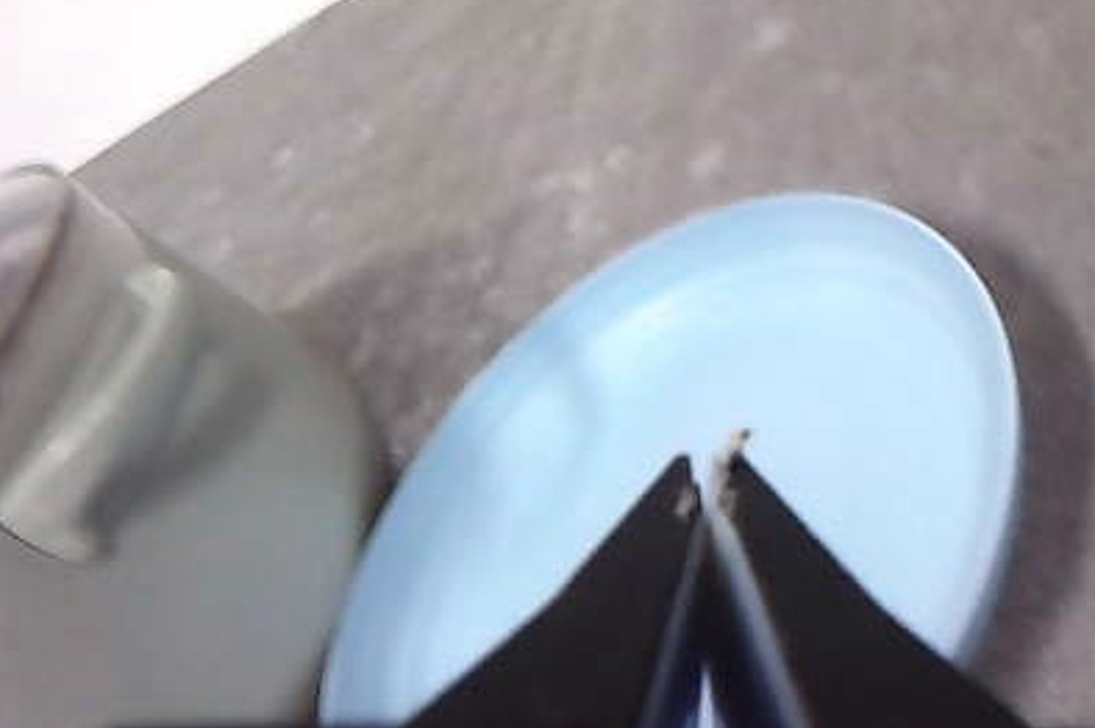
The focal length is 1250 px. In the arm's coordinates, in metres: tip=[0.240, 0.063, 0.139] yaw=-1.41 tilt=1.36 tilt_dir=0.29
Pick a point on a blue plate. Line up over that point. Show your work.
Blue plate: at (851, 323)
Going straight down, the gripper lands: below the picture
Error right in the picture: about -0.027 m
Error up in the picture: about 0.166 m
Picture right, in the arm's axes = (cos(yaw), sin(yaw)) = (cos(-1.41), sin(-1.41)) = (0.160, -0.987)
Picture up, in the arm's axes = (-sin(yaw), cos(yaw)) = (0.987, 0.160)
Move = error right * picture right + error up * picture up = -0.027 * (0.160, -0.987) + 0.166 * (0.987, 0.160) = (0.160, 0.053) m
New position = tip + move = (0.240, 0.063) + (0.160, 0.053) = (0.400, 0.116) m
Distance to move = sqrt(0.160^2 + 0.053^2) = 0.169 m
Lined up to begin with (within 0.02 m)? 0.169 >= 0.02, so no
